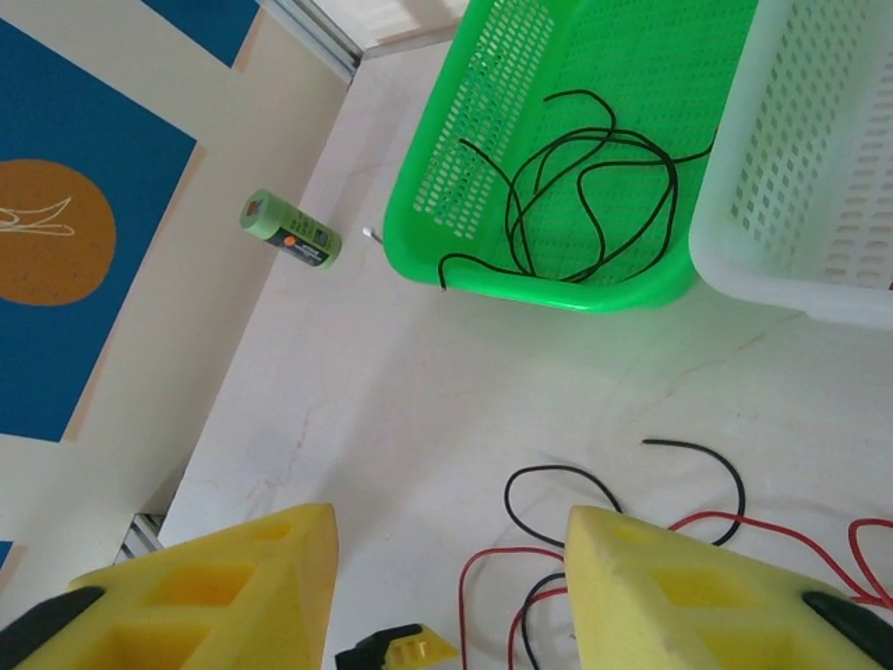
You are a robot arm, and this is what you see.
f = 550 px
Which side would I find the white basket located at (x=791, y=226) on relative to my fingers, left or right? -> Going by the photo, right.
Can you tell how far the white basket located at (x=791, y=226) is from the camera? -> Around 0.323 metres.
